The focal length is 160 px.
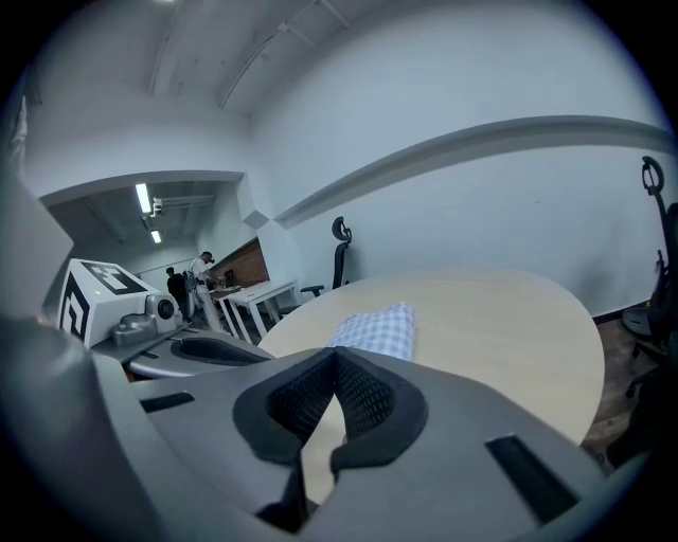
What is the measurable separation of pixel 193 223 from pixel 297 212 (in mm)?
4972

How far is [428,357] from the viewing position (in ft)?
0.831

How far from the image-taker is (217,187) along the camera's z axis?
274.3cm

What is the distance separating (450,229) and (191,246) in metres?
7.025

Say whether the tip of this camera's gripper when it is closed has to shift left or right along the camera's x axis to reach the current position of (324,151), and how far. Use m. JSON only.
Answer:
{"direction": "left", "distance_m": 0.078}

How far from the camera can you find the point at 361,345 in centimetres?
26.3

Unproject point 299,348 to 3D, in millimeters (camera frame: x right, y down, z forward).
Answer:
(-98, 225, 409)

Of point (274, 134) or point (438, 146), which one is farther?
point (274, 134)

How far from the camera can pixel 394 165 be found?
3.423 ft

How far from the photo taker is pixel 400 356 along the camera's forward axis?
0.224 metres

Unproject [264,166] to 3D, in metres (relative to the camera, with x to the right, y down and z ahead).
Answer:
(-0.834, -1.187, 1.637)

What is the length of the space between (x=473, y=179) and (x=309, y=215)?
1432 mm

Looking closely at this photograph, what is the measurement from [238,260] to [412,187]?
3.261 metres

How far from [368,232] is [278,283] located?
1.077m

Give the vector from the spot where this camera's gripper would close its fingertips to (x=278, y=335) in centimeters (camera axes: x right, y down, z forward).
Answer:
(-19.1, 18.5, 41.4)

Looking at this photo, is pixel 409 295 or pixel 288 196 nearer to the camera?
pixel 409 295

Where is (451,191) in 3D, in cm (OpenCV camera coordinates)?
(78.1, -50.8, 87.9)

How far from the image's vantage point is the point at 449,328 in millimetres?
305

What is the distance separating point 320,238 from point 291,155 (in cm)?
90.1

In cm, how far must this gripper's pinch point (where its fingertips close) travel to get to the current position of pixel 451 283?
61.9

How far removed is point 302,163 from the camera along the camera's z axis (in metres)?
1.343

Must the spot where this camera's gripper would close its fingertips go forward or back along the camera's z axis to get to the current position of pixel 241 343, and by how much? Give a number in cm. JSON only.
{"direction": "forward", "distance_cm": 2.0}

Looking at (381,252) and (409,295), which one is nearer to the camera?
(409,295)

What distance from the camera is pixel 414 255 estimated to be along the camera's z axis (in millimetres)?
1137

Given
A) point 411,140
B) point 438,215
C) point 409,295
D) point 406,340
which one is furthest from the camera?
point 438,215

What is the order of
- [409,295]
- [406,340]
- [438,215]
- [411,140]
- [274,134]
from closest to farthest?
[406,340] → [409,295] → [411,140] → [438,215] → [274,134]

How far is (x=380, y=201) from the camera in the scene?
1183 mm
